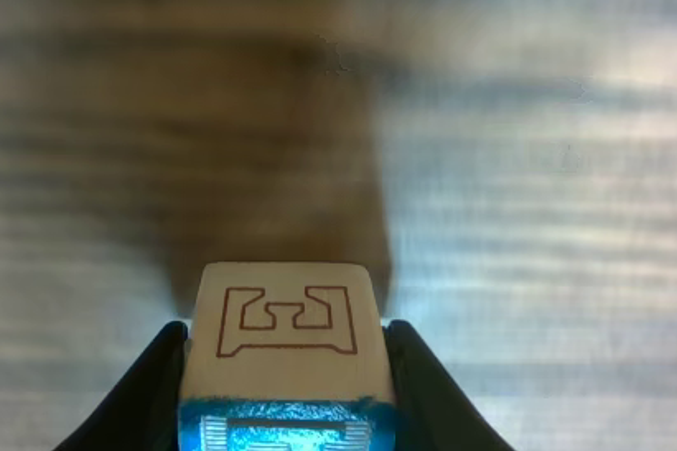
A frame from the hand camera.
[request] How far off are the gripper fingertips from the block (centimeters)? Number only.
[reply] 2.0
